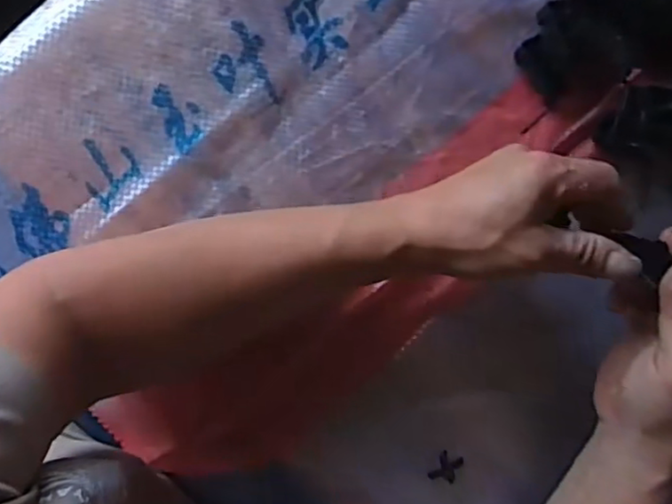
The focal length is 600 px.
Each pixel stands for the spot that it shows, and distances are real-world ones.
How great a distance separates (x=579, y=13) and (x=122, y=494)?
0.41m

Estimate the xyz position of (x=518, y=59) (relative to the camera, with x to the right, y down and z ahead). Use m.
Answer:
(0.125, -0.133, 0.430)

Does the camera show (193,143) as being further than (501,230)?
Yes

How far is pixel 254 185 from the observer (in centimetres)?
38.9

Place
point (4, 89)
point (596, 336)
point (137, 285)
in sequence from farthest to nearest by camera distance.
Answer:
point (596, 336), point (4, 89), point (137, 285)

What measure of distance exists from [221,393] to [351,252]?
0.443ft

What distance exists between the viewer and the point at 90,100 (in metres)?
0.36

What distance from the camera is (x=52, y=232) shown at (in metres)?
0.36

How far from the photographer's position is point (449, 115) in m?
0.42

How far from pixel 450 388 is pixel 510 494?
0.275 ft

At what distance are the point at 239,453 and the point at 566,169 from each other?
270mm

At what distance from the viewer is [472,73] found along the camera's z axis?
16.75 inches

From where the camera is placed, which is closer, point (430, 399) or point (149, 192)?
point (149, 192)

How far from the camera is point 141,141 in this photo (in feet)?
1.22

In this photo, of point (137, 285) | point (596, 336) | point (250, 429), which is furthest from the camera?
point (596, 336)

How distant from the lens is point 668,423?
0.35 metres

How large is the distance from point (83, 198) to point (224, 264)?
0.12m

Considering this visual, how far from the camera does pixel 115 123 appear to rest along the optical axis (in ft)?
1.21

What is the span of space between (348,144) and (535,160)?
0.12 meters

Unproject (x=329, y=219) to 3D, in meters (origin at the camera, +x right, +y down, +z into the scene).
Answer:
(-0.004, -0.018, 0.330)

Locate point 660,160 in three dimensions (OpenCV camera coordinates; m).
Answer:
(0.223, -0.064, 0.440)

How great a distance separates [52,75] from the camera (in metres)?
0.36
